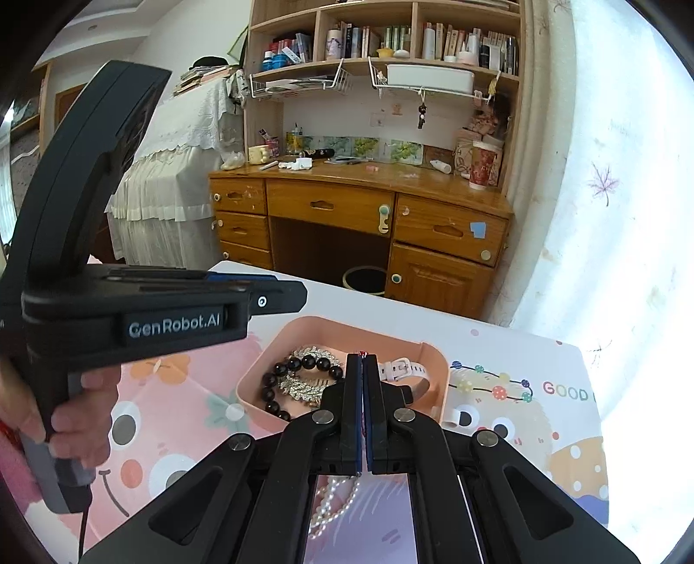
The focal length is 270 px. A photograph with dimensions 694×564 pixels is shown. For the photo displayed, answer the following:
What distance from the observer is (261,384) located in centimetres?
25.2

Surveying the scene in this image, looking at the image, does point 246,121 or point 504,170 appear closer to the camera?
point 504,170

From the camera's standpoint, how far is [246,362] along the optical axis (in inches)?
11.79

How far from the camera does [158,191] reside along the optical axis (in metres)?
1.002

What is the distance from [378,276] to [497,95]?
1.036m

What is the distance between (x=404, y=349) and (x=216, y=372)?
224 millimetres

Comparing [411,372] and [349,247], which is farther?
[349,247]

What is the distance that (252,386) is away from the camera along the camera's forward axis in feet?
0.788

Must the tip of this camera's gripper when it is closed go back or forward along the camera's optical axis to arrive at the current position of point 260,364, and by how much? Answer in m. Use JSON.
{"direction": "forward", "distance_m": 0.122}

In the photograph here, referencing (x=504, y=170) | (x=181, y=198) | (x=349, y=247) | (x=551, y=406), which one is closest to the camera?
(x=551, y=406)

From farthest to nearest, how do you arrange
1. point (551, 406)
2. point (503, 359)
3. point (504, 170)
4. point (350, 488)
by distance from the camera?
1. point (504, 170)
2. point (503, 359)
3. point (551, 406)
4. point (350, 488)

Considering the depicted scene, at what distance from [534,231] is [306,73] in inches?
44.98

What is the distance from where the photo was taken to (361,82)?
983mm

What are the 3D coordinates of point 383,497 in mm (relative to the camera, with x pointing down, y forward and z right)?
(174, 185, 22)

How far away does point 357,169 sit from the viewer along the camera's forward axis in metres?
0.896

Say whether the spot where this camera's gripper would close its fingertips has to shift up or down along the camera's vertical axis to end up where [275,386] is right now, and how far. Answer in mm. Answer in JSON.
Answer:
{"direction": "down", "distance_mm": 56}

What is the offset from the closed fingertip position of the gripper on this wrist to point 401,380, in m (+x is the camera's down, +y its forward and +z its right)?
(0.038, 0.104, 0.038)

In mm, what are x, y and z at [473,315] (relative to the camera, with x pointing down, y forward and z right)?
(57, 862, 396)

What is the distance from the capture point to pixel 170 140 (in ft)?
3.134

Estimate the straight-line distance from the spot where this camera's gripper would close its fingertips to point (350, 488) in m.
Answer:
0.144

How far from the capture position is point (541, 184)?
17.93 inches

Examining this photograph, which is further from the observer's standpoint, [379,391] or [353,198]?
[353,198]

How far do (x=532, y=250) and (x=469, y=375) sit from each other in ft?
1.092

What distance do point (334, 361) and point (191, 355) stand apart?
19.5 cm

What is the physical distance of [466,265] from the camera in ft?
2.556

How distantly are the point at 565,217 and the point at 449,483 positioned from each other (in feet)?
1.465

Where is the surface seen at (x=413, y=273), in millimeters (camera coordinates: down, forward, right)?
(-82, 870, 181)
